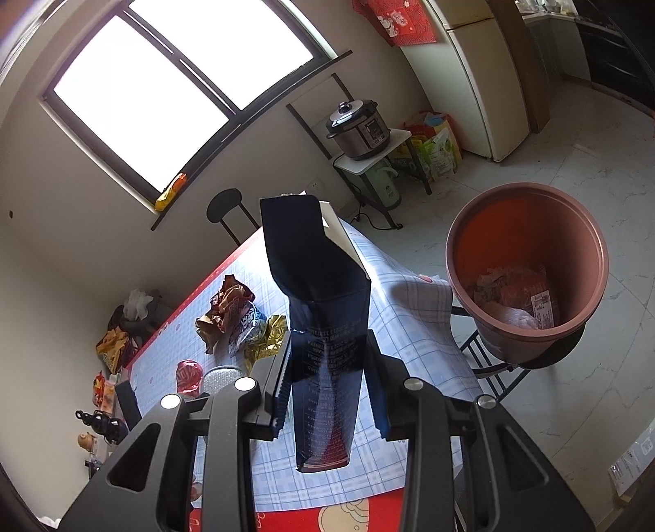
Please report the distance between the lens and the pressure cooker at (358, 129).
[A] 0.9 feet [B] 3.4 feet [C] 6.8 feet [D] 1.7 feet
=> B
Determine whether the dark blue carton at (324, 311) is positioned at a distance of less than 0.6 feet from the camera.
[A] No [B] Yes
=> B
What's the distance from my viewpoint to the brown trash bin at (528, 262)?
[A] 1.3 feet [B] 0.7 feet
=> A
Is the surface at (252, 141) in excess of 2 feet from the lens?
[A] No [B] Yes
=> B
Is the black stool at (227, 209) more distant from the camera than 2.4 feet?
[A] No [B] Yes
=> B
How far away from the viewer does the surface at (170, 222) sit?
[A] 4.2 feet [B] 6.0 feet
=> A
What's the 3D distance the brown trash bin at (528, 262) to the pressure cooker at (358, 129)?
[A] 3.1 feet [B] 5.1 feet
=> A
